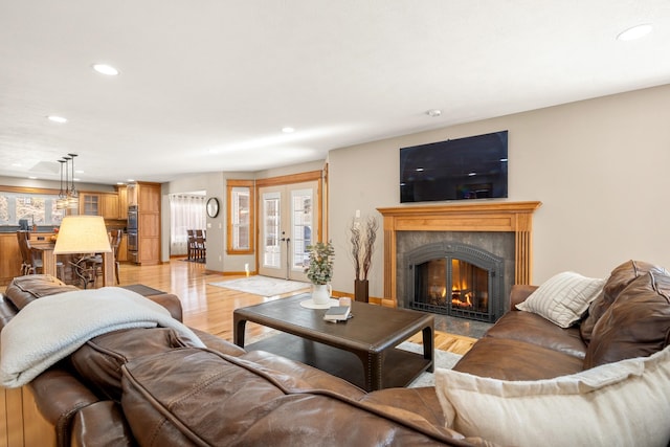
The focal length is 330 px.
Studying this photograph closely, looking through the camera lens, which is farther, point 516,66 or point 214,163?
point 214,163

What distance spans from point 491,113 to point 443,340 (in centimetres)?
246

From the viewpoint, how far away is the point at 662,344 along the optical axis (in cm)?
102

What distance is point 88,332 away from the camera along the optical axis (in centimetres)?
82

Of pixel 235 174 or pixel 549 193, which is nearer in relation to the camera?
pixel 549 193

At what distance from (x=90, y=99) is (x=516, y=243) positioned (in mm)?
4483

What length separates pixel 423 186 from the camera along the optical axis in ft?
13.5

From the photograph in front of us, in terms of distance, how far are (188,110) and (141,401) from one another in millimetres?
3418

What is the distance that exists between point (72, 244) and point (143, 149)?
3.39 meters

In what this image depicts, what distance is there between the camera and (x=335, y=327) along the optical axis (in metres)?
2.26

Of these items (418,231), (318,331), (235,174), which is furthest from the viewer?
(235,174)

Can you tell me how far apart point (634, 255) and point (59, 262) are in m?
7.91

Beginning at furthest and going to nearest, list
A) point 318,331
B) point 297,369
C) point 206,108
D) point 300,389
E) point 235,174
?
point 235,174, point 206,108, point 318,331, point 297,369, point 300,389

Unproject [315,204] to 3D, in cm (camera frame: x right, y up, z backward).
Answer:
(-37, 36, -618)

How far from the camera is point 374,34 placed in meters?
2.05

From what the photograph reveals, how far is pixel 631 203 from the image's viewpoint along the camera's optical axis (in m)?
2.97

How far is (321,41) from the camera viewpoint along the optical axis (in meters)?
2.13

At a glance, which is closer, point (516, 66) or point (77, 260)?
point (516, 66)

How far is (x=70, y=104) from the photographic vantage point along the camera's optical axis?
3170mm

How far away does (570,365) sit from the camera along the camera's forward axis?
1546 mm

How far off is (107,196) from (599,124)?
36.5 ft

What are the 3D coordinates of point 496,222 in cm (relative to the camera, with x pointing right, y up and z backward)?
(179, 1, -360)

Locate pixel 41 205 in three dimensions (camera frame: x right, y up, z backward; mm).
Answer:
(-7610, 461, -8430)
